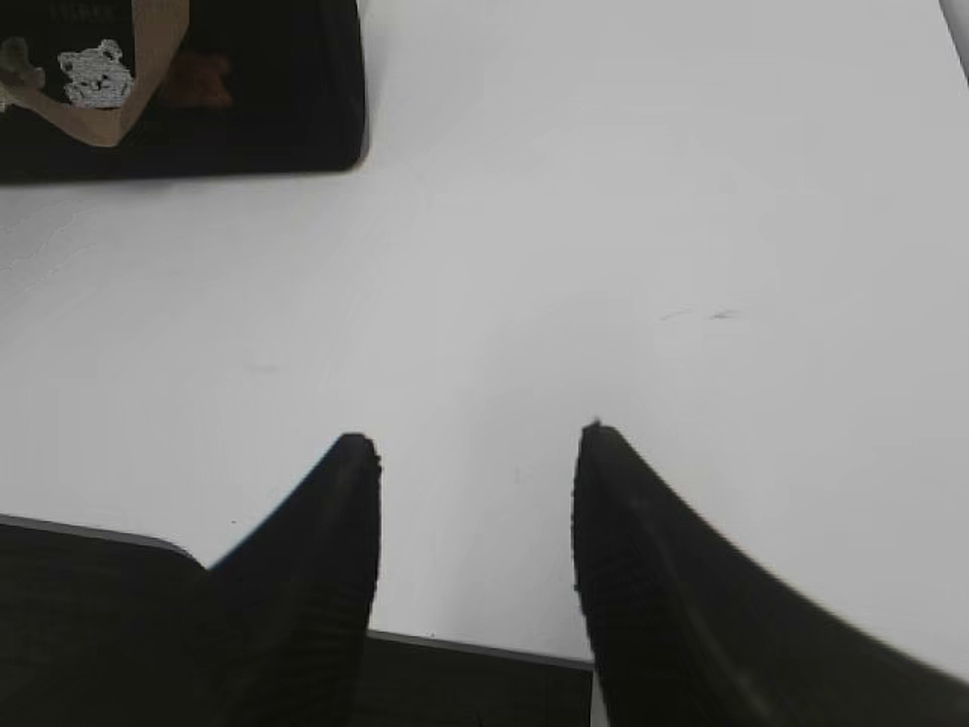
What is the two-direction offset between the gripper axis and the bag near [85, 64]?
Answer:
left: 195 millimetres; up: 41 millimetres
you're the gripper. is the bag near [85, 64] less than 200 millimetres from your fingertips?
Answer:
no
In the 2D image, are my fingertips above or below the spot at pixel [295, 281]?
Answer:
below
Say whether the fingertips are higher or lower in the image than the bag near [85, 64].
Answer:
lower
